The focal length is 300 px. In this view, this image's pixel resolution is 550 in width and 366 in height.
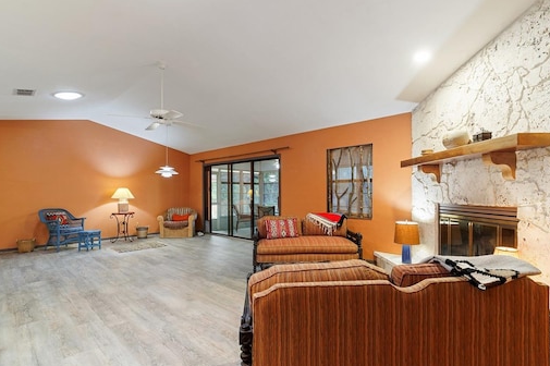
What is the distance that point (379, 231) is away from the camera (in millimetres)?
4803

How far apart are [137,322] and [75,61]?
9.54ft

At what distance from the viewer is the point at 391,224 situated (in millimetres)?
4639

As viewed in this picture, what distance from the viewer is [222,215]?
27.6ft

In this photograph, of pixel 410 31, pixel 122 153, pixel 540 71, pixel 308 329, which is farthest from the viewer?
pixel 122 153

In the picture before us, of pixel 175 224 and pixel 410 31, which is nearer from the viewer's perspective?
pixel 410 31

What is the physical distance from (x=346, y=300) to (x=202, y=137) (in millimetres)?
6698

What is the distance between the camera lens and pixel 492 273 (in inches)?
54.2

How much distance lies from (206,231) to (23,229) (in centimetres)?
397

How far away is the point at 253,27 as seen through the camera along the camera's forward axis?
2.93 metres

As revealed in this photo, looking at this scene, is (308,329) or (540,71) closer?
(308,329)

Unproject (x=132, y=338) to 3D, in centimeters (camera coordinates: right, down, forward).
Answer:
(-119, 131, 255)

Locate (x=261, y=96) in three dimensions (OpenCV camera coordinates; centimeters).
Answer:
(-19, -130, 469)

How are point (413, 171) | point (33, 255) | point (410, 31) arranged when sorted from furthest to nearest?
point (33, 255) > point (413, 171) > point (410, 31)

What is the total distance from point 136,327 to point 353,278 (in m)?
2.25

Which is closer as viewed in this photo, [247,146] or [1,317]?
[1,317]

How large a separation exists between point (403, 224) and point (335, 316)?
2994 millimetres

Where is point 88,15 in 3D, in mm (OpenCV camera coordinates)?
(-1557, -1396, 2680)

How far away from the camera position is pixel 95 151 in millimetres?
7464

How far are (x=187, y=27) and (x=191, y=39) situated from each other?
24 cm

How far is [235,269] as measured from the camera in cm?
476

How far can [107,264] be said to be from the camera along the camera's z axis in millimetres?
5164

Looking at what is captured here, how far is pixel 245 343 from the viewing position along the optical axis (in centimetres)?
132
